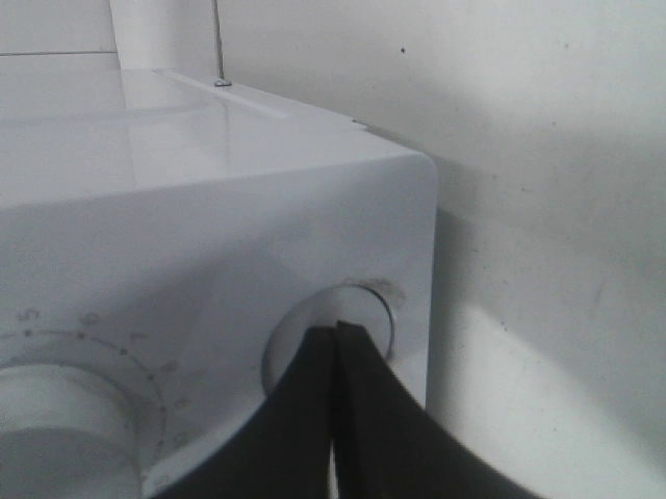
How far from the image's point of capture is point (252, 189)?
0.104m

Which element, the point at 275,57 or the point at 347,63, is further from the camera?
the point at 275,57

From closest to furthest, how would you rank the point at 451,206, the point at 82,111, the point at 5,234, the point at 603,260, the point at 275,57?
the point at 5,234, the point at 603,260, the point at 451,206, the point at 82,111, the point at 275,57

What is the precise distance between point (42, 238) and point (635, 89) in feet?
0.355

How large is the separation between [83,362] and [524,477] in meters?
0.113

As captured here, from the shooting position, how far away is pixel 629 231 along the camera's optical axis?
0.331 feet

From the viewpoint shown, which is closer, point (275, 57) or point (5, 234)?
point (5, 234)

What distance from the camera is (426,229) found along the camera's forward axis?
12.6cm

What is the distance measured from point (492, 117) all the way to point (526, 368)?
6.3 cm

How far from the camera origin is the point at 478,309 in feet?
0.471

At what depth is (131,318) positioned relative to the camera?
0.099 m

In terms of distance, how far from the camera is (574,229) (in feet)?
0.366

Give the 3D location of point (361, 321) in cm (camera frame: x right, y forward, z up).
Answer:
(0.7, 12.3, -2.2)

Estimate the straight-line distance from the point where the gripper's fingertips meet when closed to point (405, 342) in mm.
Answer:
22

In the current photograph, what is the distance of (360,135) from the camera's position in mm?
139

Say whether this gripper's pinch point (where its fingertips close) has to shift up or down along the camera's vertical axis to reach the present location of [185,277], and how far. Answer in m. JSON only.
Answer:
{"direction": "up", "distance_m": 0.022}

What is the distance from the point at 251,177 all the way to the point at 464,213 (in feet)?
0.216

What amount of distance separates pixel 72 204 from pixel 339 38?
129 millimetres

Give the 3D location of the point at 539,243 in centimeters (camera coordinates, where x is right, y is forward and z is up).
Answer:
(4.8, 12.1, -0.3)

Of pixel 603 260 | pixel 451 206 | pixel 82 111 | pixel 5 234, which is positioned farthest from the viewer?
pixel 82 111

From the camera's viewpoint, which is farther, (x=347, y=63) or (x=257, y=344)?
(x=347, y=63)

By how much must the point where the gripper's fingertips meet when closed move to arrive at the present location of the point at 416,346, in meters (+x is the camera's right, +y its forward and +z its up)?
(0.022, 0.015, 0.001)

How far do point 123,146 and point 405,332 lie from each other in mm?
84

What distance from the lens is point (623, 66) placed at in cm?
9.7

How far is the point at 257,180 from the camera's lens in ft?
0.341

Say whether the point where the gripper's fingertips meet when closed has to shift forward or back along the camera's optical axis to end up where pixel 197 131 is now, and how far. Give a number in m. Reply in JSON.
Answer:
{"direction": "forward", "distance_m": 0.027}

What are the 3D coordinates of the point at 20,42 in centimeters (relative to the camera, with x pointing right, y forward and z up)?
(-44.0, 73.6, 26.3)
